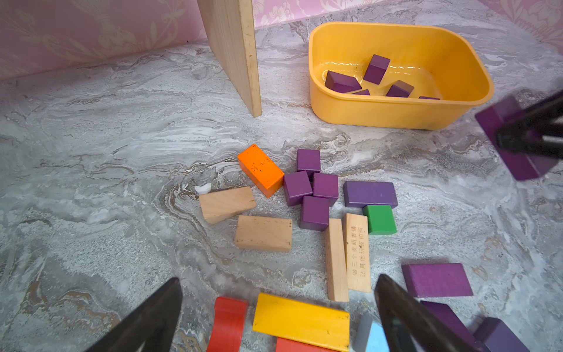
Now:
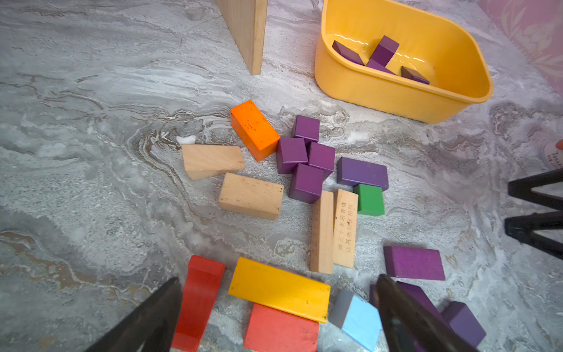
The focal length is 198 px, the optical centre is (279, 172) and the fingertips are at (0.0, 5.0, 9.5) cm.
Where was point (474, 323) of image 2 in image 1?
[514, 340]
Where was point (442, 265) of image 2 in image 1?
[467, 279]
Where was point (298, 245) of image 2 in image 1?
[314, 275]
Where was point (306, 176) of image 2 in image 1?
[312, 207]
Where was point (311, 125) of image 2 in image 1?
[312, 157]
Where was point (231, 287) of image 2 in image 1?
[255, 324]
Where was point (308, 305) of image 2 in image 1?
[329, 335]
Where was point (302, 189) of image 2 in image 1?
[309, 220]
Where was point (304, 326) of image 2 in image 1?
out of view
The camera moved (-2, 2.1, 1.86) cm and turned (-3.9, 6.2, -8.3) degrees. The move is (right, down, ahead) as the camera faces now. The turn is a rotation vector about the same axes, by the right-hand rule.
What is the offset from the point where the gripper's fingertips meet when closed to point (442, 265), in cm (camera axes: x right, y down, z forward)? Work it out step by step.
Match in image 1: (467, 279)
Lens distortion: small
Corrected for the turn = (467, 279) rotated by (3.9, -6.2, 8.3) degrees = (411, 276)
Parallax in x = 411 - 442 = -31 px
Pixels from centre = 411 - 279 = 132 px
Depth = (focal length * move right - pixels from centre * move ahead) / parallax = (198 * (-2) - 132 * 1.86) / (-31) = (-396 - 245.52) / (-31) = -641.52 / (-31) = 20.7 cm
Right of the camera: about 17.1 cm
Down from the camera: about 9.1 cm
Offset = (right, down, depth) - fingertips = (17.1, 9.1, 20.7) - (0.0, 5.0, 9.5) = (17.1, 4.1, 11.2) cm
Would closing now pinch that exact spot? no
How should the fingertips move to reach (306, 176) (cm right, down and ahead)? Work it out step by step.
Match in image 1: (312, 207)
Lens distortion: small, but non-square pixels can throw off triangulation
Depth by eye: about 21.1 cm
Right of the camera = (x - centre x) * depth / focal length = (306 - 279) * 21.1 / 198 = 2.9 cm
Down from the camera = (y - centre y) * depth / focal length = (176 - 172) * 21.1 / 198 = 0.4 cm
Offset = (right, down, depth) - fingertips = (2.9, 0.4, 21.1) - (0.0, 5.0, 9.5) = (2.9, -4.6, 11.6) cm
Would closing now pinch that exact spot? no
